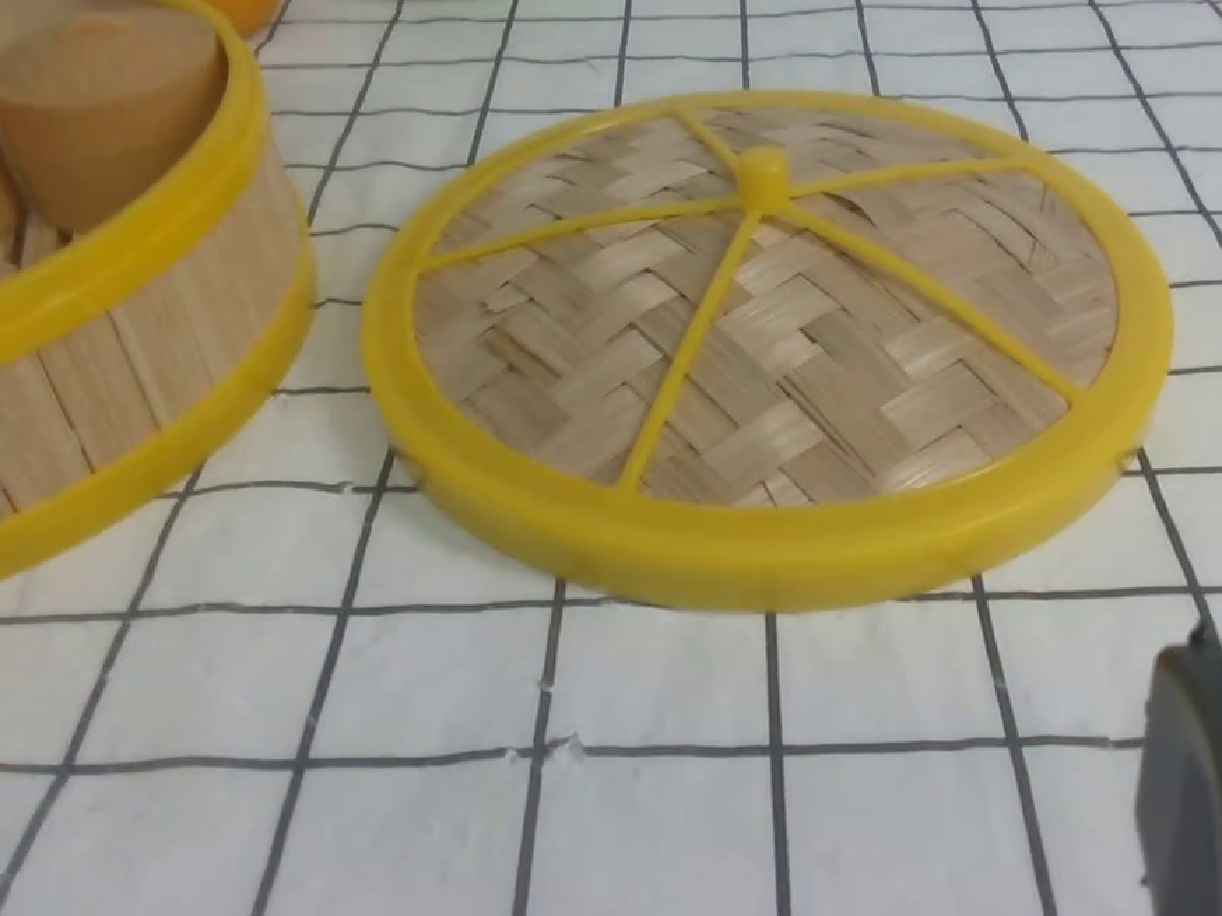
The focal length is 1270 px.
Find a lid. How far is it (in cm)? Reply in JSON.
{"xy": [758, 298], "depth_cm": 32.1}
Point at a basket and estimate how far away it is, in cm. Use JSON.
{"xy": [38, 375], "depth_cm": 28.3}
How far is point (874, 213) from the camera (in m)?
0.347
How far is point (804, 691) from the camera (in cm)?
26.9
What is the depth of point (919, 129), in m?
0.419
